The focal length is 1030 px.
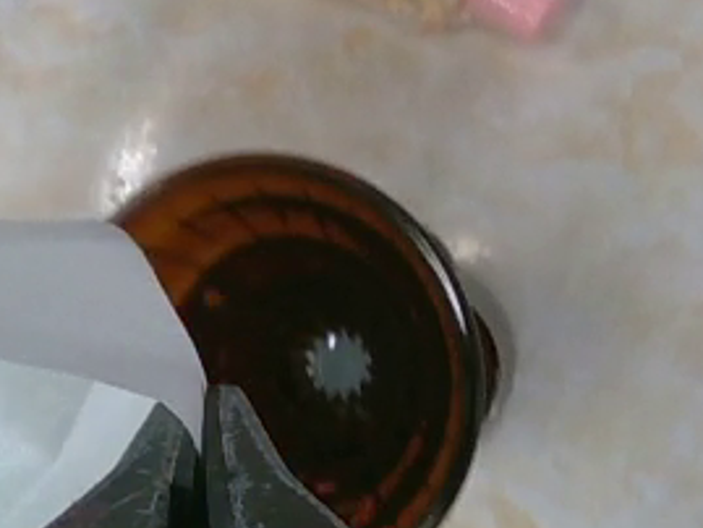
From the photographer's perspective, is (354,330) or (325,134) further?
(325,134)

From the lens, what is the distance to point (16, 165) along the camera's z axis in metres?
0.49

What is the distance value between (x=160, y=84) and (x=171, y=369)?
0.34 metres

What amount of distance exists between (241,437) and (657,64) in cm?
34.5

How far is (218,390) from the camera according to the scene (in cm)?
13.6

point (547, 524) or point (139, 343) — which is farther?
point (547, 524)

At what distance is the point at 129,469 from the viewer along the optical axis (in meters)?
0.10

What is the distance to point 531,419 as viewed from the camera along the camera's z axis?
424 millimetres

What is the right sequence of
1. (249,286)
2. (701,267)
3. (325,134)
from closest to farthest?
(249,286), (701,267), (325,134)

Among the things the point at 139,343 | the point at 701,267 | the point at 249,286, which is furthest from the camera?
the point at 701,267

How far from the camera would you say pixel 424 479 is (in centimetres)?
23.7

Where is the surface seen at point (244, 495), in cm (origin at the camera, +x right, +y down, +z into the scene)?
(-1.0, 2.2, 9.8)

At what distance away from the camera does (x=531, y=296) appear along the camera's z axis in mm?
426

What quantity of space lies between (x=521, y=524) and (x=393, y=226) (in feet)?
0.76

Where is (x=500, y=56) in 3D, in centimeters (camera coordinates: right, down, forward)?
(6.1, -8.6, 43.5)

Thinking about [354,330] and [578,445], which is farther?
[578,445]

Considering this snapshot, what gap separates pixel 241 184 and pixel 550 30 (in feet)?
0.74

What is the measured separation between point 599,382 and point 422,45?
6.19 inches

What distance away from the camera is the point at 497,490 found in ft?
1.40

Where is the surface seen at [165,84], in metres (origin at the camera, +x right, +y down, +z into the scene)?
(-0.087, -0.083, 0.470)

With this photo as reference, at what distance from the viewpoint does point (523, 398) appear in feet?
1.40

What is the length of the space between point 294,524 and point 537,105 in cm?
35.8

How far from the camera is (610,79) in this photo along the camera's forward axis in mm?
424
